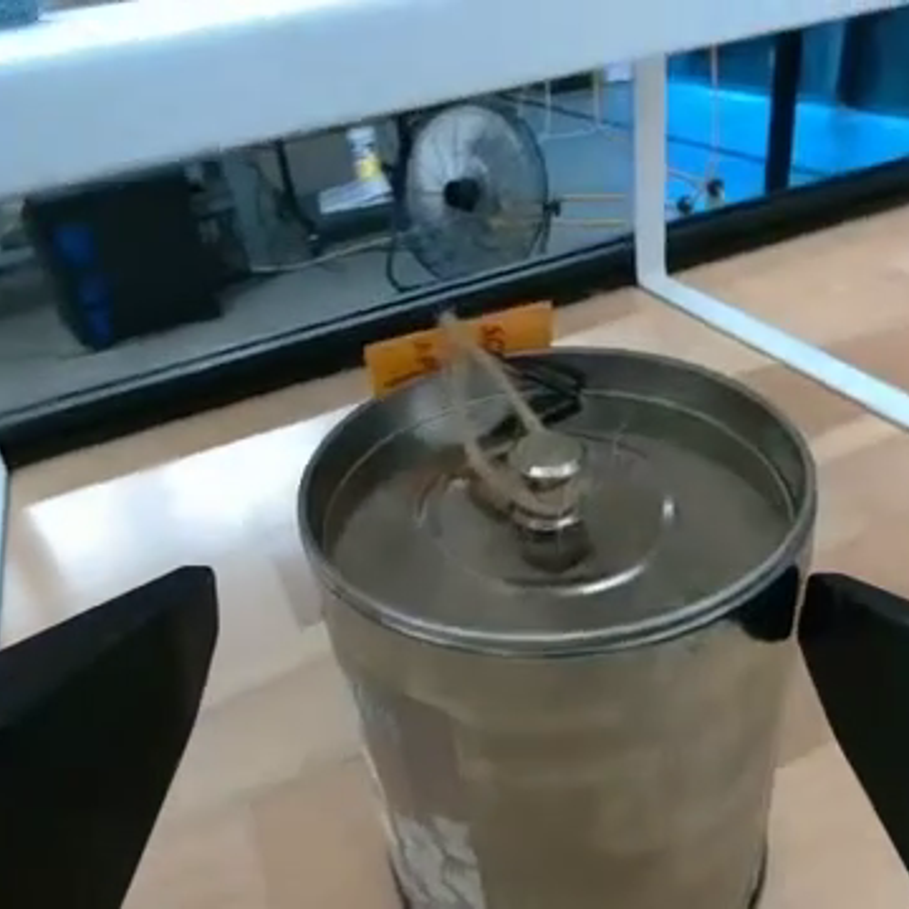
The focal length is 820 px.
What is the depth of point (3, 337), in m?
2.858
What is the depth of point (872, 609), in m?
0.092
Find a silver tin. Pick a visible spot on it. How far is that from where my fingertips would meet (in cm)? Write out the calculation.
Where the fingertips would meet: at (505, 606), depth ≈ 11.0 cm
Silver tin: at (549, 607), depth ≈ 10.2 cm
Forward = object depth - fingertip depth = 10.2 - 11.0 = -0.8 cm
Right of the fingertips ≈ 0.5 cm
Down from the fingertips ≈ -0.1 cm
Straight-line distance = √(forward² + right² + down²) = √((-0.8)² + 0.5² + (-0.1)²) = 0.9 cm
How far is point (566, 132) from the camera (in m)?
4.321
